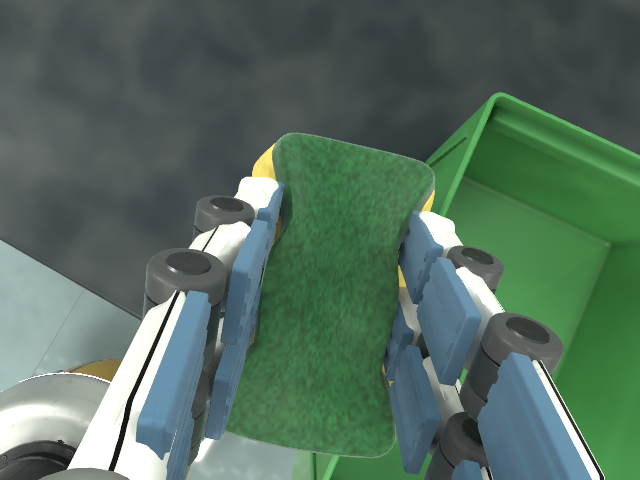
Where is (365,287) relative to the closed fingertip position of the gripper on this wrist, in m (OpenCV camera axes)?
(0.010, 0.000, 0.008)

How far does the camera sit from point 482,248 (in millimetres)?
340

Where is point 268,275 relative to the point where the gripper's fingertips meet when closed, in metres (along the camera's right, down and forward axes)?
(-0.020, -0.004, 0.003)

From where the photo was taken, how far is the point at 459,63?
1.147 feet

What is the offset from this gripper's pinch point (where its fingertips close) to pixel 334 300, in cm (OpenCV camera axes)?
(0.1, 0.4, 0.9)

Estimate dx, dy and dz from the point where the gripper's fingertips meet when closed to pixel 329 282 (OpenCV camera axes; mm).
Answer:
(-1, -2, 10)

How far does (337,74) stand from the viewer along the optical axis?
0.35 meters

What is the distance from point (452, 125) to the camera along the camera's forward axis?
1.140 feet

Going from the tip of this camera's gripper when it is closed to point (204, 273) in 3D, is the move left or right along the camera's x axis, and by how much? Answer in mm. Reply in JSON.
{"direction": "left", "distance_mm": 26}

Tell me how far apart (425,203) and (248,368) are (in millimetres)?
77

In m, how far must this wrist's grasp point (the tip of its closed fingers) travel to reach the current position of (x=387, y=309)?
0.02

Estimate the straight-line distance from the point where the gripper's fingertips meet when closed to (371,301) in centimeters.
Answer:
1.5

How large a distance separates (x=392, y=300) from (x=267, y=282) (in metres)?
0.04

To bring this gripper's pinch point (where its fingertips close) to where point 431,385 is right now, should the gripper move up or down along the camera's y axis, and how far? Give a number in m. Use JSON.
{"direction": "down", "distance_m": 0.022}

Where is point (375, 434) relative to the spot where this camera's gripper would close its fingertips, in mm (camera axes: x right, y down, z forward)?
(13, 45, 4)

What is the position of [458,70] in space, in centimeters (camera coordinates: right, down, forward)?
(9.8, -12.0, 34.9)

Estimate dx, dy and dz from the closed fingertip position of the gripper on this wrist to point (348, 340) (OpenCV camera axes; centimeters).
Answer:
(0.5, 1.6, 0.7)

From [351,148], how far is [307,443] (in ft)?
0.31

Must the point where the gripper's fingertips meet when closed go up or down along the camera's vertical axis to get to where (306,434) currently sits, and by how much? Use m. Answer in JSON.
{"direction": "down", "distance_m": 0.045}

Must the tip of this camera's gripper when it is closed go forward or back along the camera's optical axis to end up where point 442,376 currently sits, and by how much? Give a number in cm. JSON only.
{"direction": "back", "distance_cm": 3.9}
